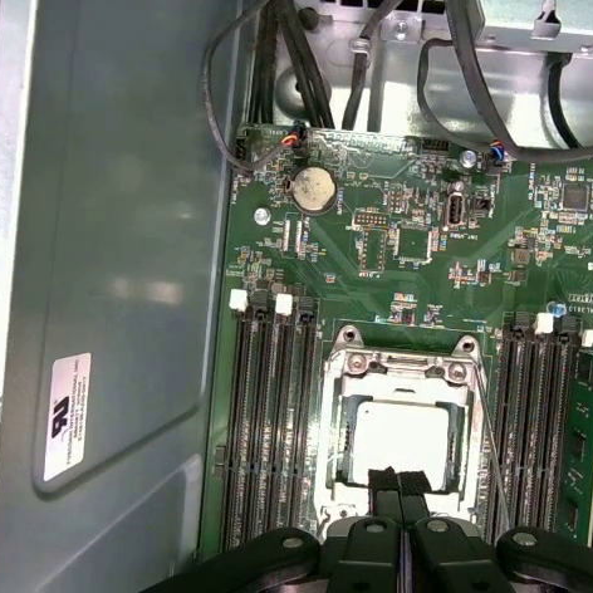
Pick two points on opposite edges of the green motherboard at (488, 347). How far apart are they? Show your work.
True span ≈ 17.3 cm
Edge pixels: (483, 531), (495, 156)
Span in pixels = √((495 − 483)² + (531 − 156)²) = 375 px
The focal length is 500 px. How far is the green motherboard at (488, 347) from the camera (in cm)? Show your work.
Depth = focal length × true span ÷ span in pixels = 500 × 17.3 ÷ 375 = 23.1 cm
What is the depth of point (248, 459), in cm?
23.2
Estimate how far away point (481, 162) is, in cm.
23.4
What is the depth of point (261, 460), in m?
0.23
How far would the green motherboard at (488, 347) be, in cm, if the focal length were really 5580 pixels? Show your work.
Depth = focal length × true span ÷ span in pixels = 5580 × 17.3 ÷ 375 = 257.4 cm
